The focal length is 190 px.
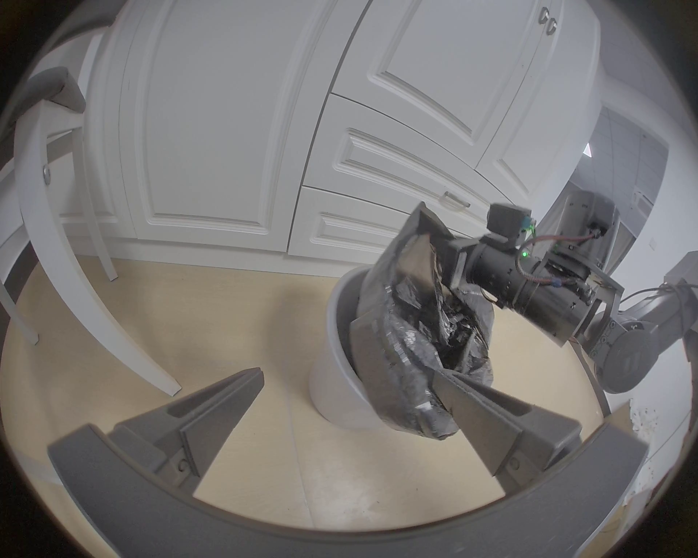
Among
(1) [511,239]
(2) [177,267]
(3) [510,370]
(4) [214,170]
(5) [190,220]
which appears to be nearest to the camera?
(1) [511,239]

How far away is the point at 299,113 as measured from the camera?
25.2cm

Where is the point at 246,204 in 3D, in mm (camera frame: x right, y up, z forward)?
(-215, 157, 350)

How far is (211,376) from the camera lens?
0.912ft

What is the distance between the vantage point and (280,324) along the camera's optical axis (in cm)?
41.4

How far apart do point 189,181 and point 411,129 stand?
456 millimetres

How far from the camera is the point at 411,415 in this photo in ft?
0.373

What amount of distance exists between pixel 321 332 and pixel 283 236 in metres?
0.247

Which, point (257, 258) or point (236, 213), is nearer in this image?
point (236, 213)

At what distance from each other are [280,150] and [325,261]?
305mm

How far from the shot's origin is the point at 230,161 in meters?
0.279

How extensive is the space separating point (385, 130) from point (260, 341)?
19.65 inches

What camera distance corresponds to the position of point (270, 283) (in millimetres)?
487

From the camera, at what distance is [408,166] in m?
0.367

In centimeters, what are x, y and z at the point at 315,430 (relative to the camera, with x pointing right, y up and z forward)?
(-6.2, -27.6, 28.3)

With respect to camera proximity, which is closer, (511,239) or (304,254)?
(511,239)

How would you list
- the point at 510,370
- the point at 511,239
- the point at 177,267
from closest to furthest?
the point at 511,239 → the point at 177,267 → the point at 510,370

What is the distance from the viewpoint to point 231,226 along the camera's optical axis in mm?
376

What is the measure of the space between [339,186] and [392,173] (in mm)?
120

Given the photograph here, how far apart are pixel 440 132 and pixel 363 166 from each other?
0.192 metres

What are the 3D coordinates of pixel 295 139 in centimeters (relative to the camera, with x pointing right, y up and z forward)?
(-9.6, 25.2, 28.5)

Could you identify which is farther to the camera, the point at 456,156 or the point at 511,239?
the point at 456,156

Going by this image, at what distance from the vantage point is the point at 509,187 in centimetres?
45.2
